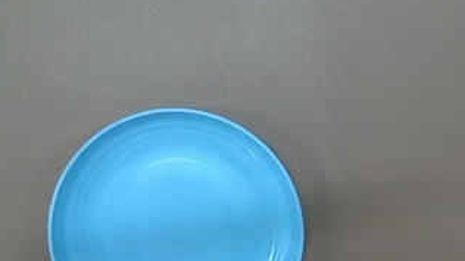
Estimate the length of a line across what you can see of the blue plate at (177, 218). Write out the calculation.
Real span ≈ 19.7 cm
Edge pixels: (49, 232), (302, 232)
Apparent span = 302 - 49 = 253 px
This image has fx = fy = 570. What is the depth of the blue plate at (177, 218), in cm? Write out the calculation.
Depth = focal length × real span / apparent span = 570 × 19.7 / 253 = 44.4 cm
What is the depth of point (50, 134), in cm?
45.2
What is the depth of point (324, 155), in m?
0.46
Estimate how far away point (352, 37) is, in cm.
44.5
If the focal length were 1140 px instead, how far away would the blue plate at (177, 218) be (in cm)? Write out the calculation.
Depth = focal length × real span / apparent span = 1140 × 19.7 / 253 = 88.8 cm
